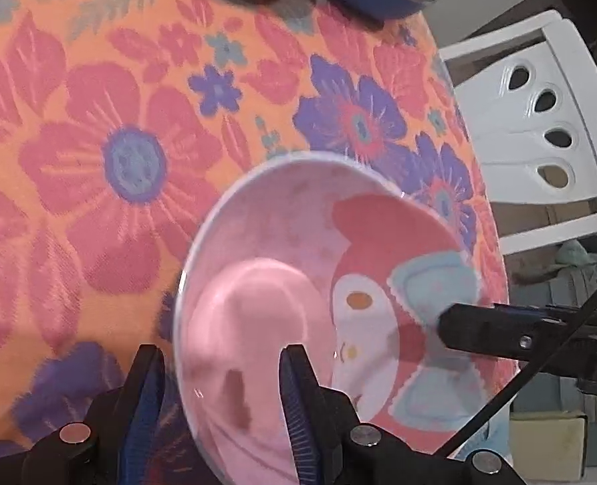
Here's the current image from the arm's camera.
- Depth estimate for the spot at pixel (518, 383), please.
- 0.134 m
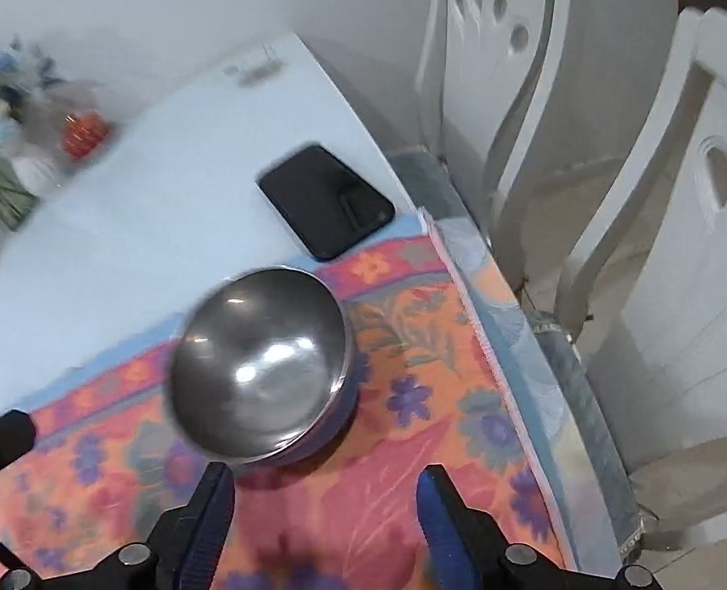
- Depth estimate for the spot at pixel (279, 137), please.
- 0.466 m
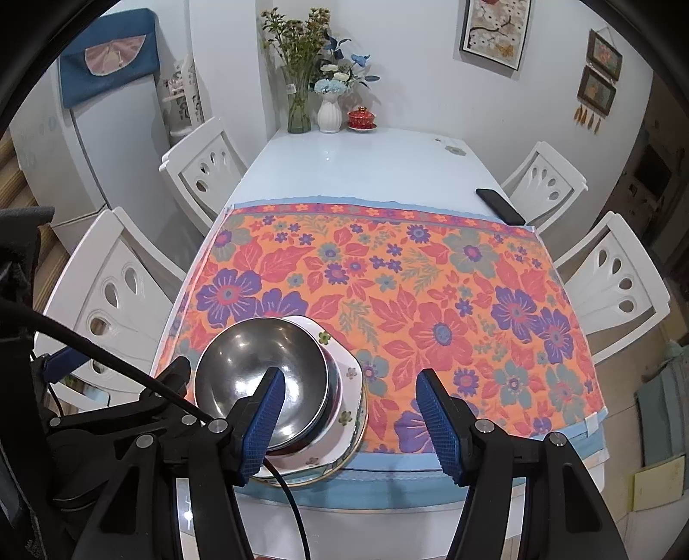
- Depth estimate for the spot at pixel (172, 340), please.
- 0.348 m
